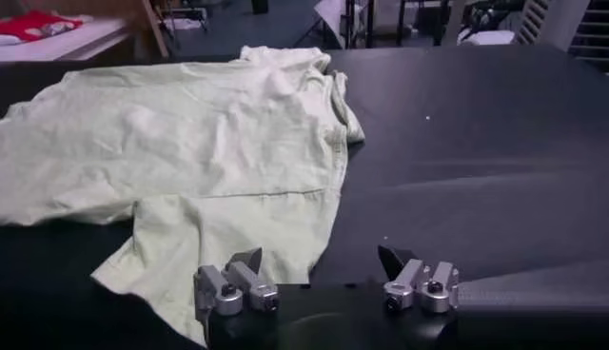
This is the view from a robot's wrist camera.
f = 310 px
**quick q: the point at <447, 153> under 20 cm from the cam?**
Nope

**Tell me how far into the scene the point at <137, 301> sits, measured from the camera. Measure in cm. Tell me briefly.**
The depth of the point at <137, 301> is 24.2 cm.

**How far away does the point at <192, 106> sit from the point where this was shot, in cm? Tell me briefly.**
From the lens, the point at <192, 106> is about 47.6 cm away.

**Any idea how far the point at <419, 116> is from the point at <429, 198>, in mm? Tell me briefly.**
The point at <419, 116> and the point at <429, 198> are 167 mm apart.

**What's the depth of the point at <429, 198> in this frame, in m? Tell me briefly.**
In camera coordinates, the point at <429, 198> has a depth of 0.305 m.

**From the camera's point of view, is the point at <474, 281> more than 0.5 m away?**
Nope

